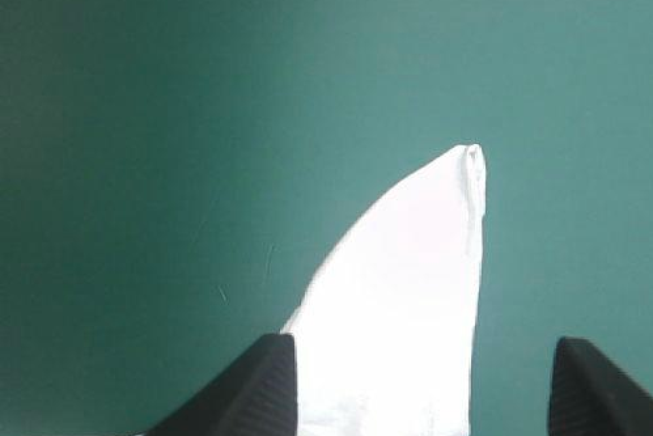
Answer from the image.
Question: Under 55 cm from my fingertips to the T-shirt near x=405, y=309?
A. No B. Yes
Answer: B

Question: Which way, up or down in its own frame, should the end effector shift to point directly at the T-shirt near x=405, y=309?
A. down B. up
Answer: A

